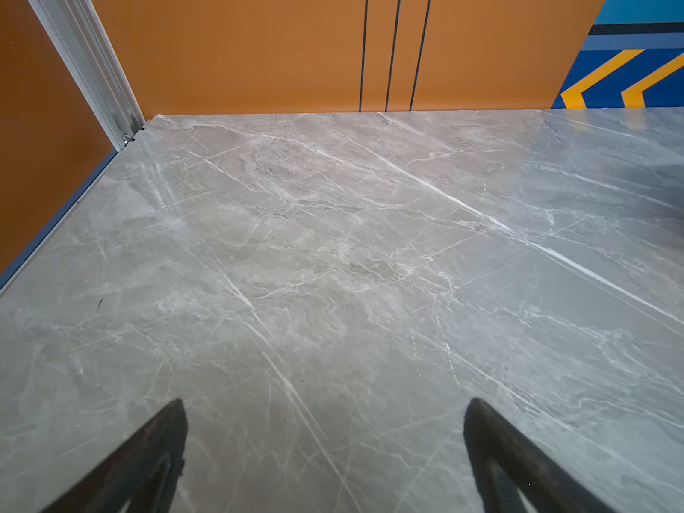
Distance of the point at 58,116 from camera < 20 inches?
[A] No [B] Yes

B

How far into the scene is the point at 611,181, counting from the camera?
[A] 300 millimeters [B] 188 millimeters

A

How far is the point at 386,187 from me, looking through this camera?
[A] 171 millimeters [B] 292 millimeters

B

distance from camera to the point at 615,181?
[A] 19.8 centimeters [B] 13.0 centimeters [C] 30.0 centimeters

C

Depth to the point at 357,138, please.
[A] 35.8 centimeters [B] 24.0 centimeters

A

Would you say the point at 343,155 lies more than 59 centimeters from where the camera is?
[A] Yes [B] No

B

